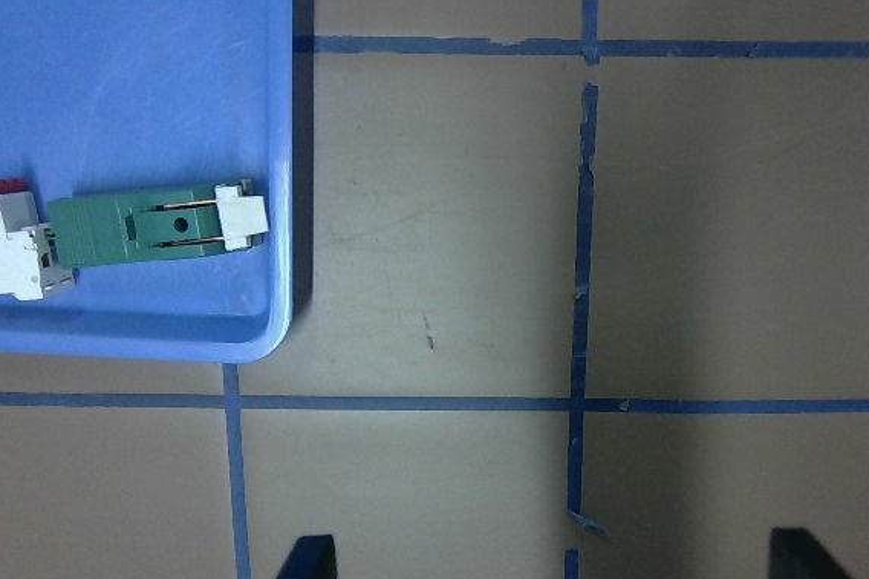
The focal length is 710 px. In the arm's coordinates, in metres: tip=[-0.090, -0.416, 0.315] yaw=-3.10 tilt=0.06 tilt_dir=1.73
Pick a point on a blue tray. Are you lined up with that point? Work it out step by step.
Blue tray: pixel (146, 34)
Going straight down, the gripper lands at: (510, 297)
Gap right in the picture ≈ -0.226 m
Gap up in the picture ≈ 0.173 m
Picture right, in the arm's axes = (cos(yaw), sin(yaw)) = (cos(-3.10), sin(-3.10)) = (-0.999, -0.042)
Picture up, in the arm's axes = (-sin(yaw), cos(yaw)) = (0.042, -0.999)
Move = gap right * picture right + gap up * picture up = -0.226 * (-0.999, -0.042) + 0.173 * (0.042, -0.999) = (0.233, -0.163) m
Goal = tip + move = (-0.090, -0.416) + (0.233, -0.163) = (0.143, -0.579) m
Distance to move = sqrt(0.233^2 + (-0.163)^2) = 0.284 m
Lined up (within 0.02 m)? 0.284 >= 0.02, so no
